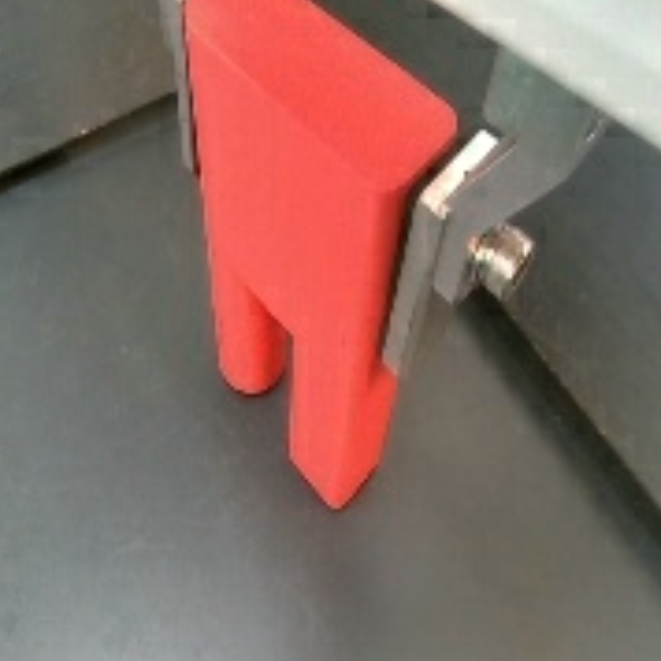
Looking at this photo, what's the depth of point (287, 432) in centimeters? Roughly is fine.
20 centimetres
I want to know how far point (287, 432) is from point (421, 458). Use centimeters. Roughly is fine.
4 centimetres
Camera-to-point (68, 280) range in centimeters? Roughly is fine.
22 centimetres
Would you say point (131, 120) or point (102, 432) is farther from the camera?
point (131, 120)
Does point (421, 458) fall at a range of less than 30 centimetres from the camera? Return a boolean.
true
How far is point (477, 558) from me, looking through this camera in centimeters? Roughly is fine.
18 centimetres
Where along the depth axis is point (276, 443), counting from the camera in centimeters? Roughly is fine.
19 centimetres
How far is point (131, 120) from point (68, 280) in centimeters? Roughly is fine.
7 centimetres
